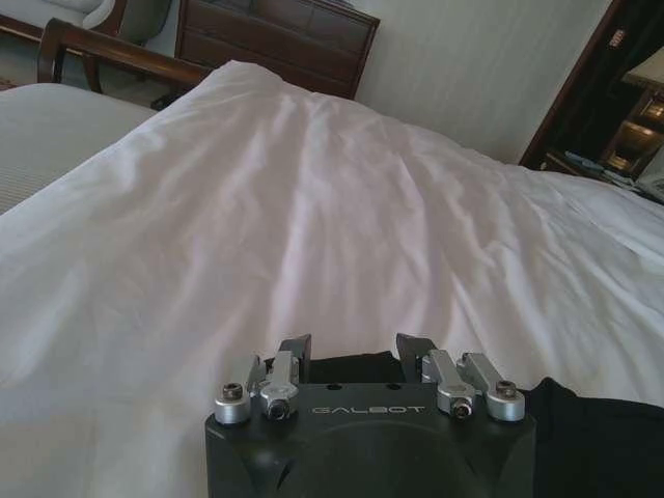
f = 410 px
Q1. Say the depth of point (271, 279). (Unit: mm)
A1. Looks like 400 mm.

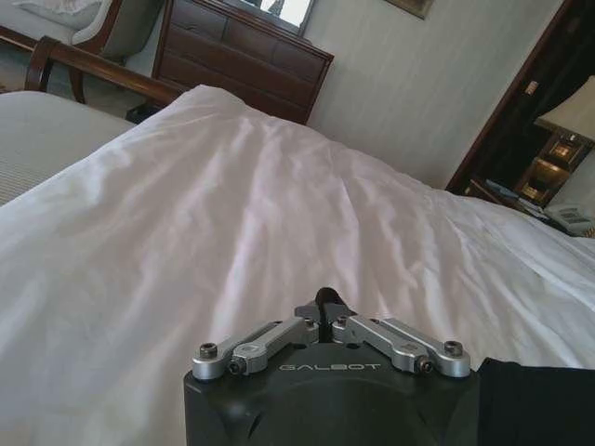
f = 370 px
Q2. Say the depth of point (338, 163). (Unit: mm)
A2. Looks like 1064 mm.

